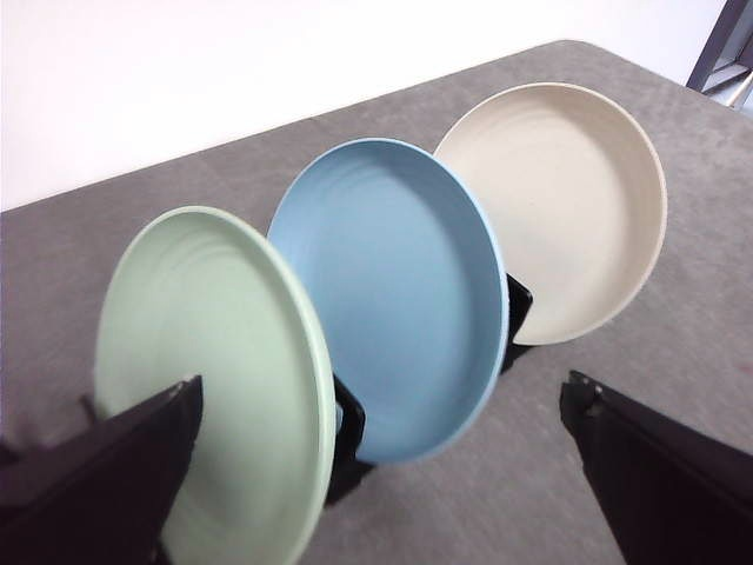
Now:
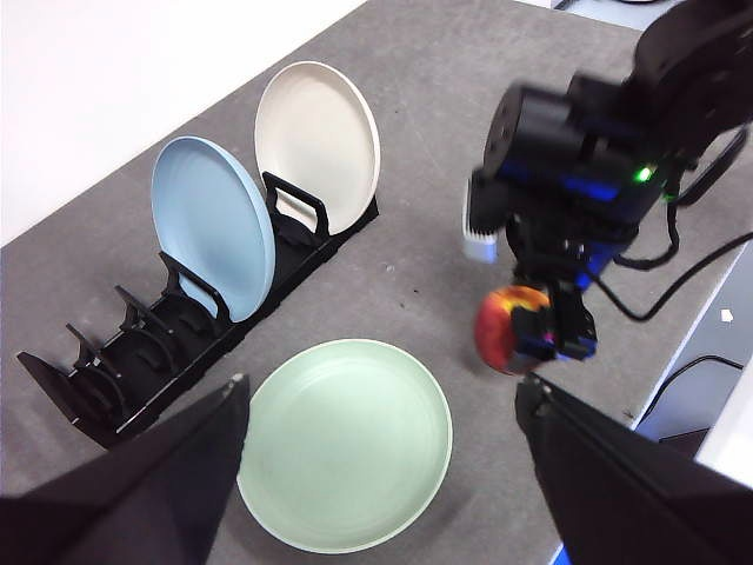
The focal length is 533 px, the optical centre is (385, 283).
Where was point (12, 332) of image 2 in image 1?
out of view
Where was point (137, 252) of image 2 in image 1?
hidden
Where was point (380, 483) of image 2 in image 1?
out of view
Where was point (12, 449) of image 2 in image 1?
out of view
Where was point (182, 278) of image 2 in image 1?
hidden
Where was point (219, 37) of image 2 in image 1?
[372, 31]
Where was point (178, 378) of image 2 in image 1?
hidden
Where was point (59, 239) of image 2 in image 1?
[90, 225]
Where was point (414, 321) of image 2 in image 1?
hidden
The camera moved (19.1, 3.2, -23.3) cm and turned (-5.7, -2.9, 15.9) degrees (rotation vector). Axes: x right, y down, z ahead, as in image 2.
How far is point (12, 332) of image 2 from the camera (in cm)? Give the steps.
Match in image 1: out of view, so can't triangulate
Depth by eye: about 66.3 cm
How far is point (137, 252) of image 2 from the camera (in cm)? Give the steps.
Match in image 1: hidden, so can't triangulate
Depth by eye: about 72.0 cm
